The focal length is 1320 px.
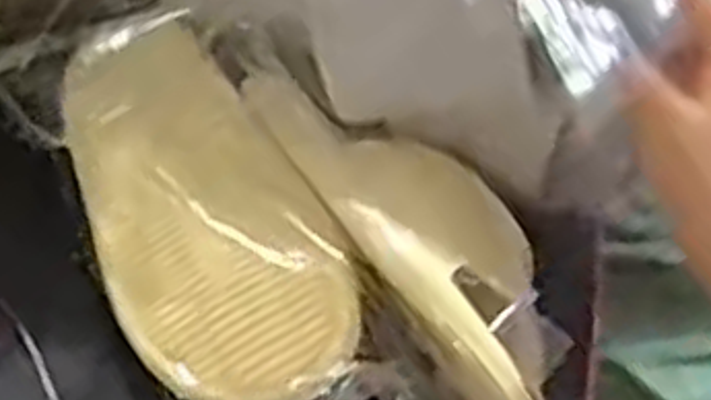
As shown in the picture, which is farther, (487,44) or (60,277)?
(60,277)

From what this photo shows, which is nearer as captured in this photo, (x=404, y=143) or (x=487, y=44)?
(x=487, y=44)

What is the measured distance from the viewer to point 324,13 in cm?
56.2

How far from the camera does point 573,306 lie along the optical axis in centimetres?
68.0

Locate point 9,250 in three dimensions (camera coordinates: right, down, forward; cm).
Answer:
(-17.2, 2.5, 67.4)

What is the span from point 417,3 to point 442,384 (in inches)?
6.43

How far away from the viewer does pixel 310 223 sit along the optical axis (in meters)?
0.603

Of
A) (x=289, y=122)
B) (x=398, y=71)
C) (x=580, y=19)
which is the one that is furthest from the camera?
(x=289, y=122)

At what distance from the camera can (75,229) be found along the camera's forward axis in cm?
66.6

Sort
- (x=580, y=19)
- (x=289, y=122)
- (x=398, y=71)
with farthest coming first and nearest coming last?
(x=289, y=122) > (x=398, y=71) > (x=580, y=19)

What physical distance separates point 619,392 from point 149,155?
556mm

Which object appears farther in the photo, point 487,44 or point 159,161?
point 159,161

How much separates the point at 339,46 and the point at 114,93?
0.171 metres

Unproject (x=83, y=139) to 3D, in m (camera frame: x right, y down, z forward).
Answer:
(-0.137, -0.031, 0.680)

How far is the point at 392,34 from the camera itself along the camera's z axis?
1.803 feet

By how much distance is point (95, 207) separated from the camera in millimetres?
659

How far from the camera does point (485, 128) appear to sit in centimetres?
58.7

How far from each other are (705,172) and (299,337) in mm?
188

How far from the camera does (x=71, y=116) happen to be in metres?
0.690

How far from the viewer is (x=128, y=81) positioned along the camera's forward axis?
690mm

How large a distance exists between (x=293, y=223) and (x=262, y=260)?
0.022 m

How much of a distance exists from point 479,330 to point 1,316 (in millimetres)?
253

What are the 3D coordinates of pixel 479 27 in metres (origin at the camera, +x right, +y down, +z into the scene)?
(0.050, -0.069, 0.527)
